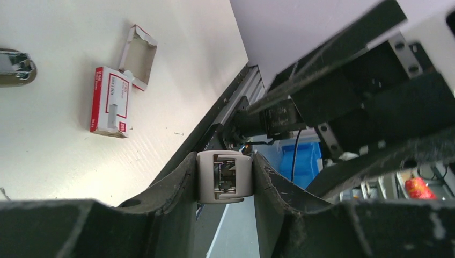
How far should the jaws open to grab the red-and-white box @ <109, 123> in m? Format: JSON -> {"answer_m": 0.034}
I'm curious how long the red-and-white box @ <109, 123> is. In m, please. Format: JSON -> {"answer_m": 0.069}
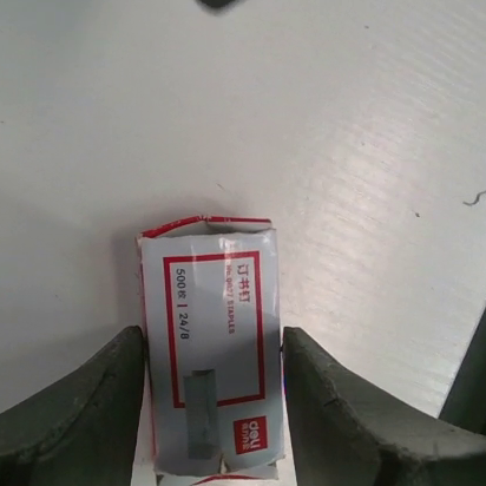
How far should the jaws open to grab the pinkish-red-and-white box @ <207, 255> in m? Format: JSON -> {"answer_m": 0.035}
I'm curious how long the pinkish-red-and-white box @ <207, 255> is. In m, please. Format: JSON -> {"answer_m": 0.072}
